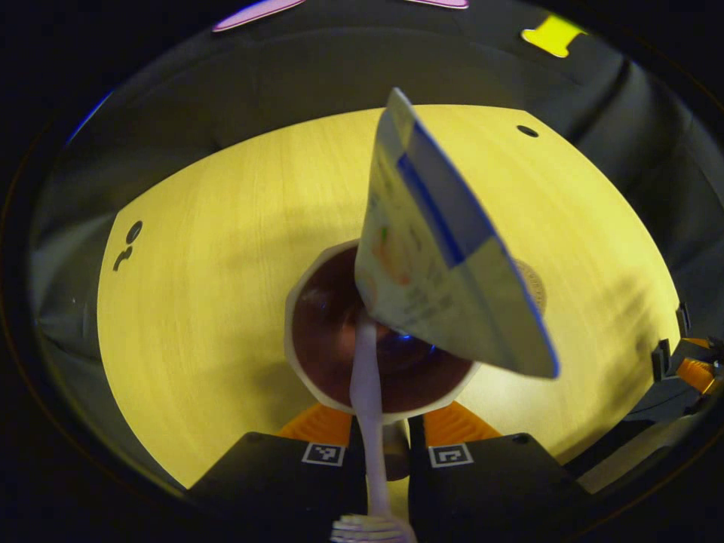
Query: Which is more close to camera, the point at column 563, row 210 or the point at column 309, row 429?
Result: The point at column 309, row 429.
Query: How far off is the point at column 593, row 323 from whoever took this picture? Use centimetres. Round it.
Result: 20 cm.
Query: Which is the more distant of the point at column 234, row 136 and the point at column 318, row 197?
Result: The point at column 234, row 136.
Query: How far back from the lens is the point at column 260, row 181? Use centimetres. Round it.
Result: 30 cm.
Query: how far is the point at column 234, row 136 from the point at column 593, row 323 in real life
Use centimetres. Round it.
Result: 66 cm.
Query: Estimate the distance from the camera to the point at column 243, row 266. Use centimetres. Round it.
Result: 25 cm.
Query: Now find how far the point at column 243, row 266 is from the point at column 563, row 210. Use centimetres. Round it.
Result: 46 cm.
